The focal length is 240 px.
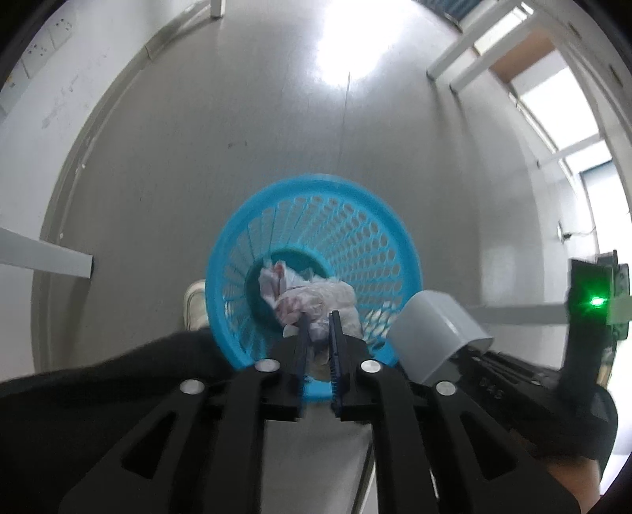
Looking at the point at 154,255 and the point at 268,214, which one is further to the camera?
the point at 154,255

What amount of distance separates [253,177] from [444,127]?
0.776 m

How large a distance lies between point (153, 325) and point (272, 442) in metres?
0.378

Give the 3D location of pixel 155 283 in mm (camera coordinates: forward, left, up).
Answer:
(427, 348, -46)

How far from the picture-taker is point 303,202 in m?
0.326

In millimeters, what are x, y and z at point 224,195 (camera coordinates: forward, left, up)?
(498, 211, 147)

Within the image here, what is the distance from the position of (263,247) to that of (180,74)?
64.8 cm

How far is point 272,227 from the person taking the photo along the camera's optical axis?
36.9 centimetres

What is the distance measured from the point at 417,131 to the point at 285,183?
26.85 inches

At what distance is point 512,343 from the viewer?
2.460ft

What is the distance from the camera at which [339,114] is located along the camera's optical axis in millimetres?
623

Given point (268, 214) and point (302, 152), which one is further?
point (302, 152)

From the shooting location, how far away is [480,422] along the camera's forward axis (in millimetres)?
48

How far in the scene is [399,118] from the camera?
695mm

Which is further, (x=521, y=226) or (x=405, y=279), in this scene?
(x=521, y=226)

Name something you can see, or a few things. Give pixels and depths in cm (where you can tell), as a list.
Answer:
- blue perforated waste basket [356,222]: 35.5 cm
- crumpled white plastic bag [316,297]

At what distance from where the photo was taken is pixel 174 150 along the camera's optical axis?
472 mm

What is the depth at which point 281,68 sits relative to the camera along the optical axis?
0.593 meters
